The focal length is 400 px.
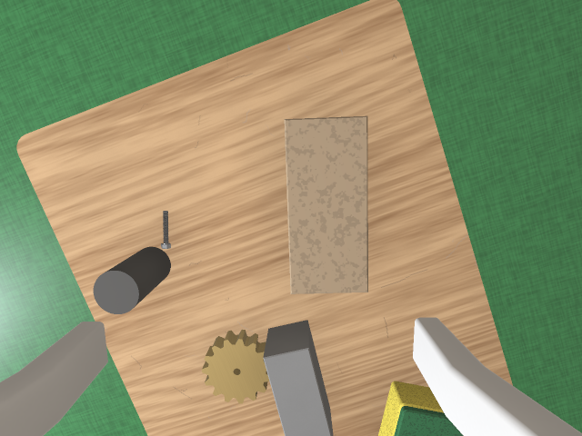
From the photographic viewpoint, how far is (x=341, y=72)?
27.3cm

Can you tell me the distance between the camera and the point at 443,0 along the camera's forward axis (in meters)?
0.265

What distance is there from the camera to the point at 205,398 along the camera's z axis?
1.040 feet

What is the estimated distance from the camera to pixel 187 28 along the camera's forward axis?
0.272 meters

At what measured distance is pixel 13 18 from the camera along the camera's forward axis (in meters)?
0.274

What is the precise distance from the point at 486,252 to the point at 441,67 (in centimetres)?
13.7

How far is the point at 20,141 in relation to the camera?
0.941 feet

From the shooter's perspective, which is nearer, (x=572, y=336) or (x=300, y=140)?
(x=300, y=140)

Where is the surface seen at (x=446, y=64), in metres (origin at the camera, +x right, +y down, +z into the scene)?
(0.106, -0.105, 0.272)

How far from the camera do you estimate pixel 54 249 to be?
0.300 metres

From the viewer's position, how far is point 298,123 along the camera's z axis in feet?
0.784

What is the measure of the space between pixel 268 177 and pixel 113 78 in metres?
0.128

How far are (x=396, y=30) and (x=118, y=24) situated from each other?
7.43 inches

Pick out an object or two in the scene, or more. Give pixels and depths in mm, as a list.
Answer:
- box (327, 203): 247 mm
- bolt (165, 231): 291 mm
- cylinder (131, 280): 239 mm
- gear (236, 366): 295 mm
- block (297, 381): 264 mm

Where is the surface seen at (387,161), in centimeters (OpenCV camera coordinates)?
(6.9, -4.0, 28.3)

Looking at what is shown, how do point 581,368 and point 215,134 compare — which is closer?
point 215,134

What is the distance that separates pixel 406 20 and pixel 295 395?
26.2 cm

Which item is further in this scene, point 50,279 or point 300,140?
point 50,279
